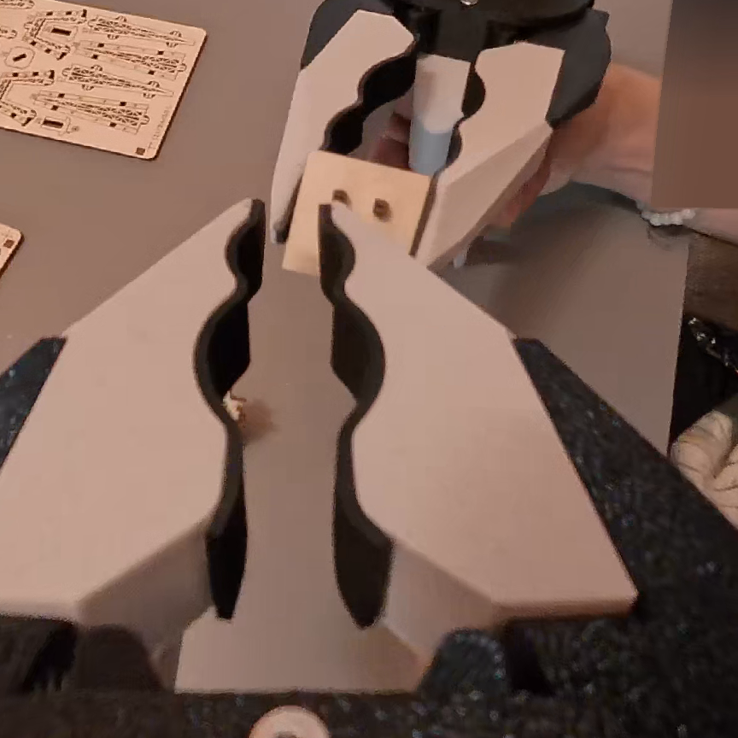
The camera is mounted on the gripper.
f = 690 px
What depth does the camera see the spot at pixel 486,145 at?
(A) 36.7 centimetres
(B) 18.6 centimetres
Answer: B
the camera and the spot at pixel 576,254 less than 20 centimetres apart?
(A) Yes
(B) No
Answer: B
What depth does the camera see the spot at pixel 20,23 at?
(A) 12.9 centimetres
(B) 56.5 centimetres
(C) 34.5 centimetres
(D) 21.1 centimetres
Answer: C
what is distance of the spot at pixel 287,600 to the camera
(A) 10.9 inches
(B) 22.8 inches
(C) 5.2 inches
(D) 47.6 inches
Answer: A
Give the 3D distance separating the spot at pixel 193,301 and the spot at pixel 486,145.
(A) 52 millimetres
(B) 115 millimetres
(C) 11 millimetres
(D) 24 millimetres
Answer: B
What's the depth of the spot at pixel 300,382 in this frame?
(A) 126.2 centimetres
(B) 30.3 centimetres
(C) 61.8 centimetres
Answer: B
